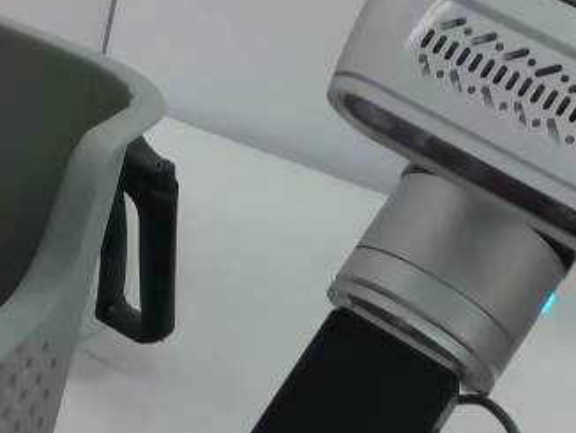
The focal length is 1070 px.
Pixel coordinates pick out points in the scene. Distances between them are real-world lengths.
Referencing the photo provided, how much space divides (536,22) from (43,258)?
0.128 m

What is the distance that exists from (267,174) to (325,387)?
23.99 inches

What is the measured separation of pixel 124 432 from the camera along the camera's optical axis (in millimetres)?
495

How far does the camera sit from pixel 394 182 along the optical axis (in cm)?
93.4

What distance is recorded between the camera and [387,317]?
0.278 meters

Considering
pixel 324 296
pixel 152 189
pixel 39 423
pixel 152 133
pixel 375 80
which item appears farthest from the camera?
pixel 152 133

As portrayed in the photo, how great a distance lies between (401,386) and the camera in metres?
0.277

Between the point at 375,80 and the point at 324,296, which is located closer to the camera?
the point at 375,80

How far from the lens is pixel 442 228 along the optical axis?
277 mm

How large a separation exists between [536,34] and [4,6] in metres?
0.584

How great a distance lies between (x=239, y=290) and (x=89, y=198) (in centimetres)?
41.7

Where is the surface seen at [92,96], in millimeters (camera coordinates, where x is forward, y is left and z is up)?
(325, 59, 36)

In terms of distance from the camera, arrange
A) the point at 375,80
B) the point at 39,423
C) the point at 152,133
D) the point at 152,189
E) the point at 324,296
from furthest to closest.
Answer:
the point at 152,133 → the point at 324,296 → the point at 152,189 → the point at 39,423 → the point at 375,80

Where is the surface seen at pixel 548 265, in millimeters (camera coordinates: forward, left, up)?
(280, -67, -13)

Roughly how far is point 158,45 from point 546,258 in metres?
0.704

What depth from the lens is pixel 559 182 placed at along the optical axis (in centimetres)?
24.5

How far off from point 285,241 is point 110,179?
49.0 cm

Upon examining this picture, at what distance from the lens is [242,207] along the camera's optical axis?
79.7cm

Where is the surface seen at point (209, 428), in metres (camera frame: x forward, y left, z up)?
(0.517, 0.038, -0.103)

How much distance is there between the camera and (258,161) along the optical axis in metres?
0.906

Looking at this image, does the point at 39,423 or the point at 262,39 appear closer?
the point at 39,423

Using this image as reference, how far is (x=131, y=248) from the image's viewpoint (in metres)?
0.587

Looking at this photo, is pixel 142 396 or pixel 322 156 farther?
pixel 322 156
